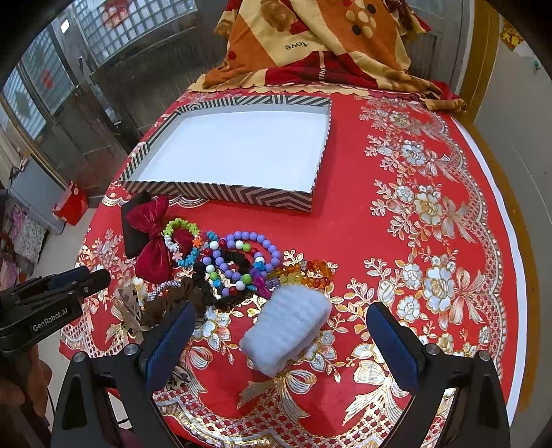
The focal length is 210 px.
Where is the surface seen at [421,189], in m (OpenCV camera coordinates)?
(0.198, -0.077, 0.240)

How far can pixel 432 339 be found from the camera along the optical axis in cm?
16.1

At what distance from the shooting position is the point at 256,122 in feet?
1.099

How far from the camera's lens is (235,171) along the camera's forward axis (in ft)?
0.930

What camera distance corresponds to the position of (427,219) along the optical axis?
0.219m

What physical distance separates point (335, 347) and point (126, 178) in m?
0.404

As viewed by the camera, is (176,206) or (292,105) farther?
(292,105)

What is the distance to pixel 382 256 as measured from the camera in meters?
0.209

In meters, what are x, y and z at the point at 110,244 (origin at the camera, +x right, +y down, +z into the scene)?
(-0.274, 0.001, 0.268)

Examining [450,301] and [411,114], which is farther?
[411,114]

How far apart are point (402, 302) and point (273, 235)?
15.7 centimetres

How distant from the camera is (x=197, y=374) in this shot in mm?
178

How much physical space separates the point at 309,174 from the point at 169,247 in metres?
0.194

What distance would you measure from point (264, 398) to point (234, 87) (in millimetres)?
620

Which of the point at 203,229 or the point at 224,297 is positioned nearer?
the point at 224,297

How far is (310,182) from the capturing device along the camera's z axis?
258 mm

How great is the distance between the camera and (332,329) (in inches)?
7.30
